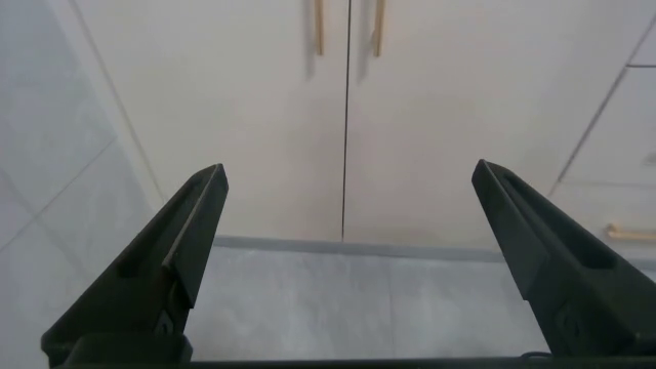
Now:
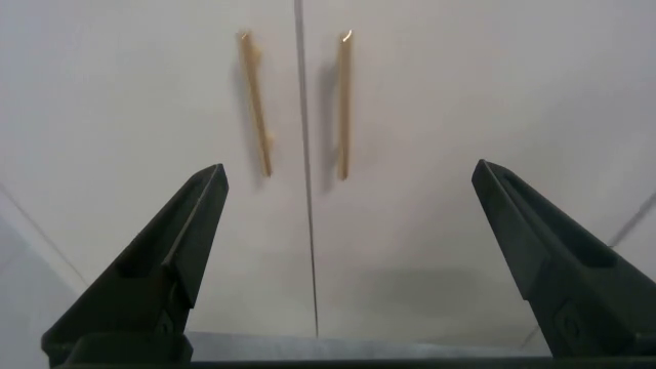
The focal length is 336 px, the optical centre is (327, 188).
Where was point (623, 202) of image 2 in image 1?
[585, 96]
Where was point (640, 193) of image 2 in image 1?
[596, 86]
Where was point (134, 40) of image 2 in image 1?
out of view
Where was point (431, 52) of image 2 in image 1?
out of view
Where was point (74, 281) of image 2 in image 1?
[153, 187]
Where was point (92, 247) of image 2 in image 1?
[176, 149]
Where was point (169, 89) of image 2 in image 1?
out of view
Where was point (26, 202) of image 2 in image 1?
[137, 104]
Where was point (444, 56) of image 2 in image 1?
out of view
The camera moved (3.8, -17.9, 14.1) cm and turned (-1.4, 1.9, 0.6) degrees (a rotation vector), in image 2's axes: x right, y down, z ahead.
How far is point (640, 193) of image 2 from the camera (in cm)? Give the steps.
In image 1: (596, 86)
Lens distortion: small
Without the rotation = (596, 86) rotated by (1.4, -1.9, -0.6) degrees = (579, 77)
Parallax in y = 77 - 193 = -116 px
Pixels from centre = 77 - 188 = -111 px
Depth = (focal length * move down - pixels from centre * move ahead) / parallax = (336 * (-17.9) - (-111) * 14.1) / (-116) = (-6014.4 - (-1565.1)) / (-116) = -4449.3 / (-116) = 38.4 cm
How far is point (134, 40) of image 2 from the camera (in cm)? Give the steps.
In image 1: out of view, so can't triangulate
Depth by eye ~ 27.6 cm
